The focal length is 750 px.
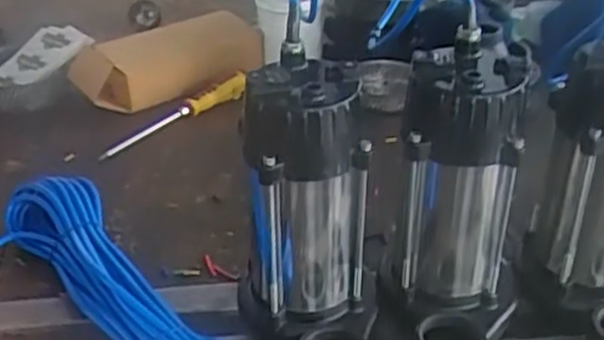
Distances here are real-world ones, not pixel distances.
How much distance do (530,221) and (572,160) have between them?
0.116 meters

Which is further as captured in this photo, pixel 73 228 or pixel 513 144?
pixel 73 228

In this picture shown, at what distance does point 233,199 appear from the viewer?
2.652ft

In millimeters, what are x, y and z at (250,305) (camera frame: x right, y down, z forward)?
(-44, 116, 645)

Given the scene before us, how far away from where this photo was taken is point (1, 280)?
708 millimetres

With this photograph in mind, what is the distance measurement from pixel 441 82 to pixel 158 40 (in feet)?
1.734

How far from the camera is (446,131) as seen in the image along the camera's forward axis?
55.9 cm

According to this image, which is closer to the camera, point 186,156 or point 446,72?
point 446,72

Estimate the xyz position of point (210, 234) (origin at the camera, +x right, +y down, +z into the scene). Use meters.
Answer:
(-0.097, 0.068, 0.790)

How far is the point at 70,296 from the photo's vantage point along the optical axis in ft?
2.218

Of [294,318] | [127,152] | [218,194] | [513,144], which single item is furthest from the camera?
[127,152]

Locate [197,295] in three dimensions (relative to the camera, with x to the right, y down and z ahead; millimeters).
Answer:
(-97, 117, 703)

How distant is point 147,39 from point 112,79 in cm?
7.5

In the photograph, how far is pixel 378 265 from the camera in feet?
2.418

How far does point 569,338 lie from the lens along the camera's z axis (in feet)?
2.142

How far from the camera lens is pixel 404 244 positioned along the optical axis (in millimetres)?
635

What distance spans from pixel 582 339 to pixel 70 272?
1.483ft

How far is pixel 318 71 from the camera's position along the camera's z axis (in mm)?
570

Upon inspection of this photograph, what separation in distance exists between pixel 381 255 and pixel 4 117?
0.528 m

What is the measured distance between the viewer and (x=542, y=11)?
1.122 m

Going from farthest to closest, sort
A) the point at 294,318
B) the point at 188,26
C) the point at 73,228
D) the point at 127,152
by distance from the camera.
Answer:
the point at 188,26 > the point at 127,152 > the point at 73,228 > the point at 294,318

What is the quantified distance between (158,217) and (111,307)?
0.189 m

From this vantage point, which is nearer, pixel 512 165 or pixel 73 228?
pixel 512 165
